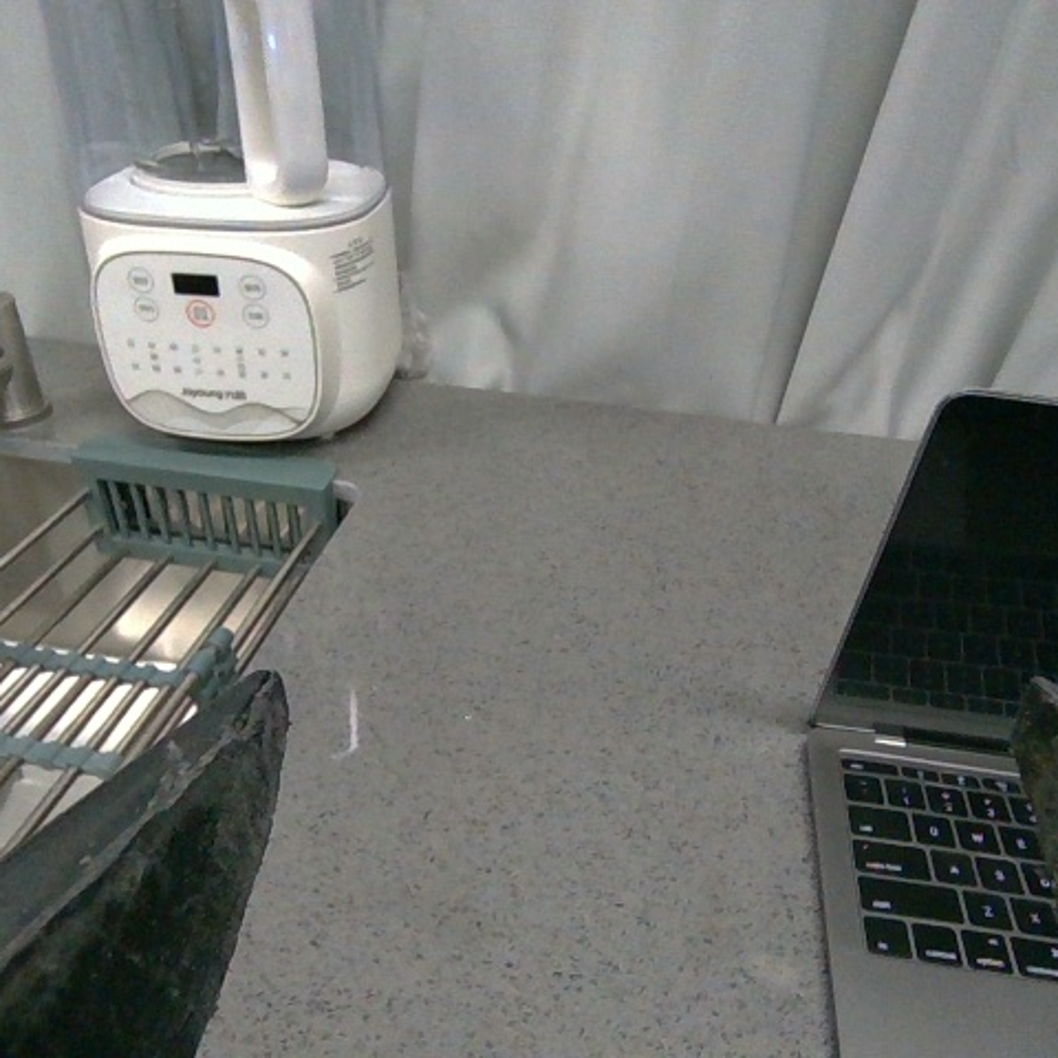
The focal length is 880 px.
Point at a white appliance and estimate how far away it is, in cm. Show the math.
Location: (245, 287)
Opposite edges: (87, 240), (389, 204)
Size in pixels = √((389 − 87)² + (240 − 204)²) = 304 px
Actual size ≈ 20.1 cm
Distance = focal length × actual size ÷ size in pixels = 880 × 20.1 ÷ 304 = 58.2 cm
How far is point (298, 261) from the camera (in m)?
0.56
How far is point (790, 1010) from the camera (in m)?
0.33
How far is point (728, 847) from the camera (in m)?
0.38
